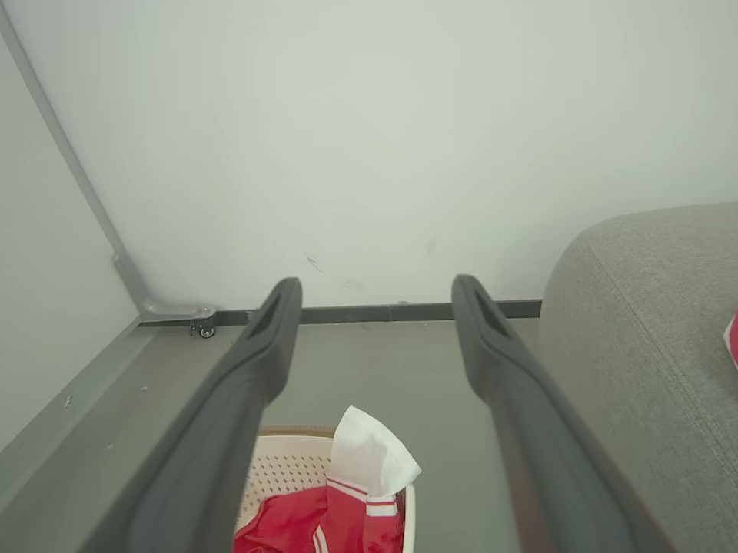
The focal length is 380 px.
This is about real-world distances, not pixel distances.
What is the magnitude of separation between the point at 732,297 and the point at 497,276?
1.697 feet

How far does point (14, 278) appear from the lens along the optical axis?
2.241 feet

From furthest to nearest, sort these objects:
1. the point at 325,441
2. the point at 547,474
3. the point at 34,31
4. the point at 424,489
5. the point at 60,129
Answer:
the point at 60,129
the point at 34,31
the point at 424,489
the point at 325,441
the point at 547,474

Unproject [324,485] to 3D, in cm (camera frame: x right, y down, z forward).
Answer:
(-6.6, 30.6, 55.1)

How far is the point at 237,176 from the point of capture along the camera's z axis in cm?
78.6

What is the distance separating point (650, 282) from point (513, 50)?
0.433 metres

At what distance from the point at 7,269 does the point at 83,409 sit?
345mm

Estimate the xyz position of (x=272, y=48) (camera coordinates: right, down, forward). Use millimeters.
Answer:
(-168, -397, 645)

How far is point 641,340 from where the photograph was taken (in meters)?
0.319

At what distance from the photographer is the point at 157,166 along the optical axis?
2.631ft

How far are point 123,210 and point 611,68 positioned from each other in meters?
1.019

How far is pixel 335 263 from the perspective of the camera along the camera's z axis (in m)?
0.862

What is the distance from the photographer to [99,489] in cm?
65.2

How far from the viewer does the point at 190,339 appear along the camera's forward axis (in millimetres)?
987

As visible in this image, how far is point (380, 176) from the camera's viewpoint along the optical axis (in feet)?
2.415

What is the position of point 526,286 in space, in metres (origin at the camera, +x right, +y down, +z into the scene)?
(0.333, 0.020, 0.816)

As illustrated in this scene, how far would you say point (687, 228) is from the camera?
396mm

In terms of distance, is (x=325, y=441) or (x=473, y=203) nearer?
(x=325, y=441)

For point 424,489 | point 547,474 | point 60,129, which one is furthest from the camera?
point 60,129

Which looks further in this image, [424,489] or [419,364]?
[419,364]

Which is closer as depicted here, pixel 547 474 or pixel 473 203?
pixel 547 474

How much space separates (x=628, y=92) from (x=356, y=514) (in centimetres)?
73.9

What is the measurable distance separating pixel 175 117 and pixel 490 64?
59.9 centimetres
